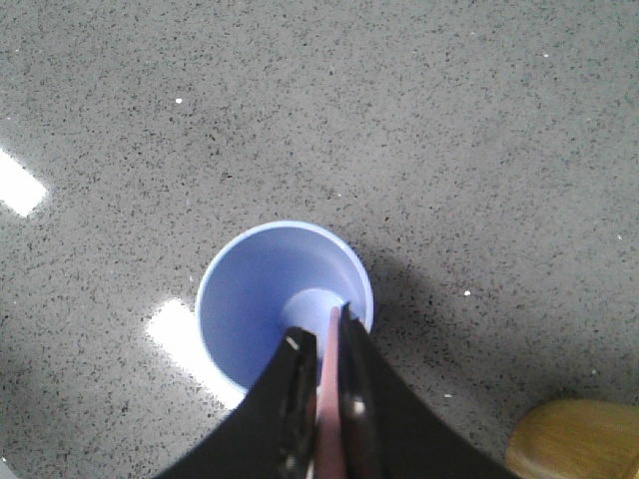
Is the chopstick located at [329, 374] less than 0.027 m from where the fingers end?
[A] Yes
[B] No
A
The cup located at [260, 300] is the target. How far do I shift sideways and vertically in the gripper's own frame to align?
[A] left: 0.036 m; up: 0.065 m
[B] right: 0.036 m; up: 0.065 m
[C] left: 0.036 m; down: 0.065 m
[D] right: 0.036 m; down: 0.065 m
C
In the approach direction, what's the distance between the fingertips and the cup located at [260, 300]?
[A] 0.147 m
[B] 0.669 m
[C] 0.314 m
A
